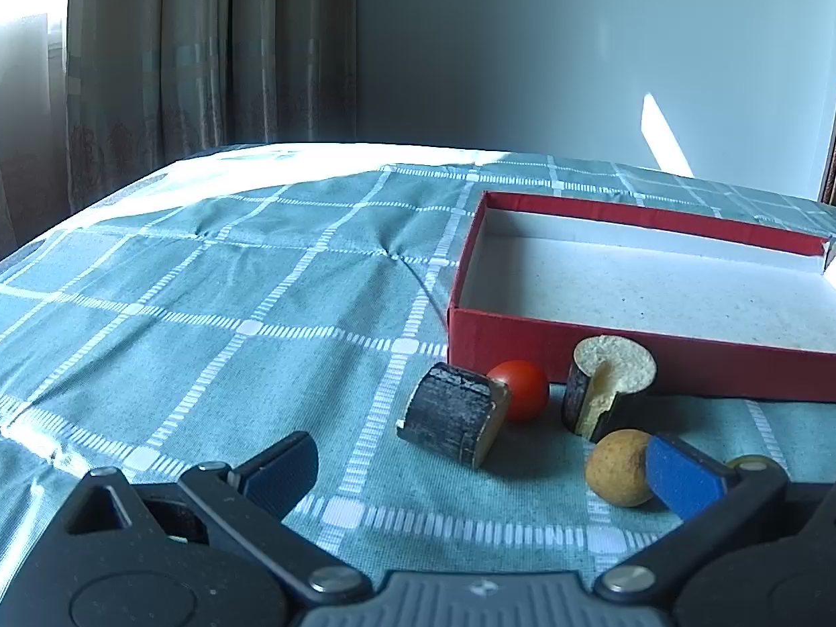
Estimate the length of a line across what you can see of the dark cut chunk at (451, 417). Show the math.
Physical span ≈ 3.2 cm
Endpoints: (436, 453), (471, 371)
Apparent span = sqrt((471 - 436)^2 + (453 - 371)^2) = 89 px
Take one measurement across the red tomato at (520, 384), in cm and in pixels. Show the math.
Physical span ≈ 2.6 cm
Endpoints: (510, 360), (534, 418)
Apparent span = sqrt((534 - 510)^2 + (418 - 360)^2) = 63 px
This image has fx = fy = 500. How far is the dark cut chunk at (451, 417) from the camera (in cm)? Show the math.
Depth = focal length * physical span / apparent span = 500 * 3.2 / 89 = 18.0 cm
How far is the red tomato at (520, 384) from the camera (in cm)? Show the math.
Depth = focal length * physical span / apparent span = 500 * 2.6 / 63 = 20.6 cm
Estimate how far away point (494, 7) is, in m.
1.025
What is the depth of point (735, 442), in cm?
19.8
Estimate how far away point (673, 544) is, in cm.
6.7
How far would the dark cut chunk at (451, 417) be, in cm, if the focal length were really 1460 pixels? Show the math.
Depth = focal length * physical span / apparent span = 1460 * 3.2 / 89 = 52.5 cm
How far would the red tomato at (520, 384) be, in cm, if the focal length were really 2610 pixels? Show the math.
Depth = focal length * physical span / apparent span = 2610 * 2.6 / 63 = 107.7 cm
